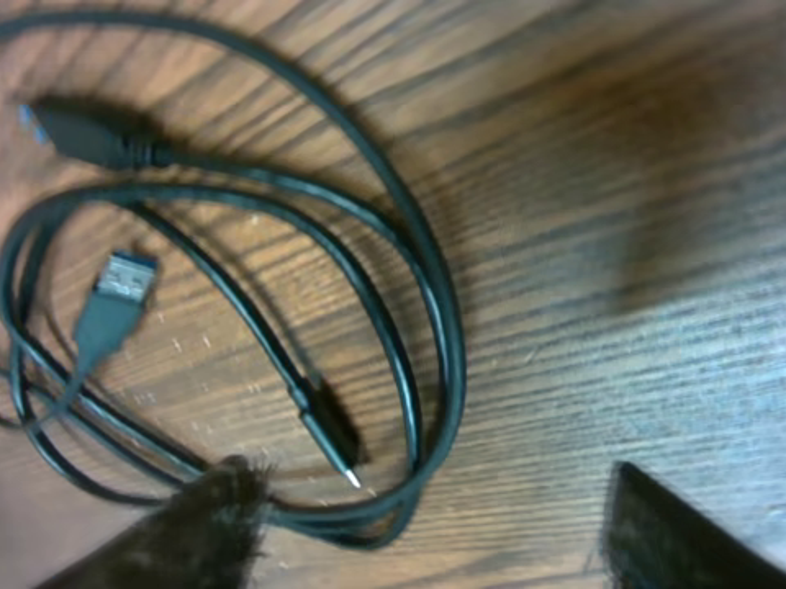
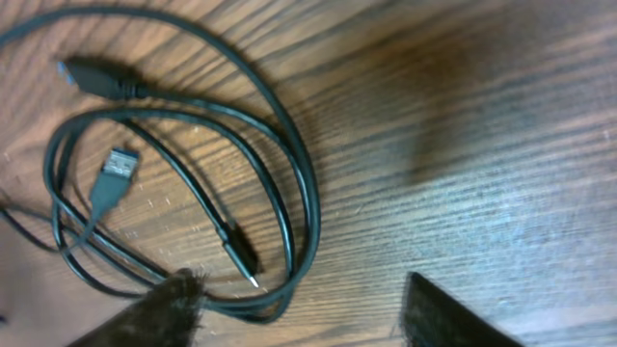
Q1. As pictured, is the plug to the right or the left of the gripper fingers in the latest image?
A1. left

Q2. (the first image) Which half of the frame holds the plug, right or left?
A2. left

